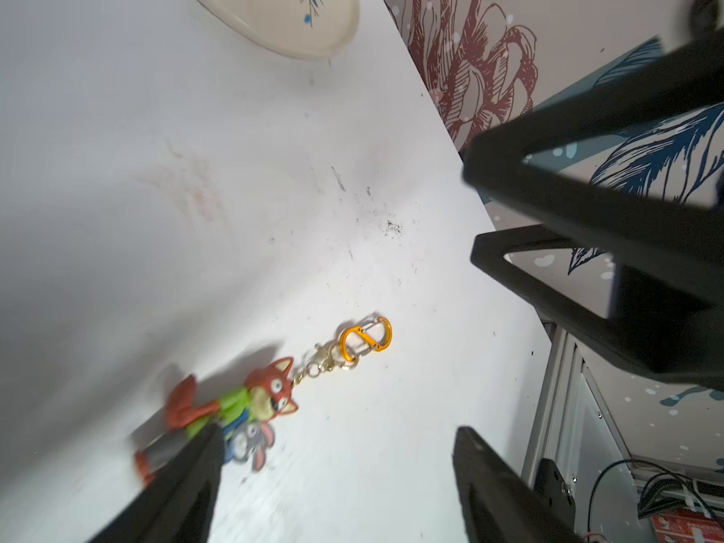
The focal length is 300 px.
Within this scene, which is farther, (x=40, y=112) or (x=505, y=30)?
(x=505, y=30)

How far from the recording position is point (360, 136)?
0.929 ft

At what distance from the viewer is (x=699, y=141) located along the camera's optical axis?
0.34 meters

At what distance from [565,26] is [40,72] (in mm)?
470

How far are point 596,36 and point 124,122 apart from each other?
1.494 ft

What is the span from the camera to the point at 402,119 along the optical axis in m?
0.34

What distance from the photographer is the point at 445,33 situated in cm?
41.6

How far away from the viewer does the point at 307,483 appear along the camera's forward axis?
181 mm

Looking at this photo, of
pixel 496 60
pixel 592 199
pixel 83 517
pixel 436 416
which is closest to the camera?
pixel 592 199

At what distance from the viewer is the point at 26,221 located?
12.1 cm

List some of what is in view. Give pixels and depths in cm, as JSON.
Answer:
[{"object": "fox", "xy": [260, 399], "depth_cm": 15.4}]

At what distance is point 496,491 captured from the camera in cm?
7.4

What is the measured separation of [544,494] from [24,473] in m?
0.42

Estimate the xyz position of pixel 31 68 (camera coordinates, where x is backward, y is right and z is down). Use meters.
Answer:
(-0.132, -0.157, -0.091)

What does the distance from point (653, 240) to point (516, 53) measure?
42.5 cm

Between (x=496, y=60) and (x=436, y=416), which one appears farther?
(x=496, y=60)

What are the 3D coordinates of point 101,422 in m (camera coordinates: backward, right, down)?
(-0.125, -0.113, 0.061)

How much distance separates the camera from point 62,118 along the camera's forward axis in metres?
0.14
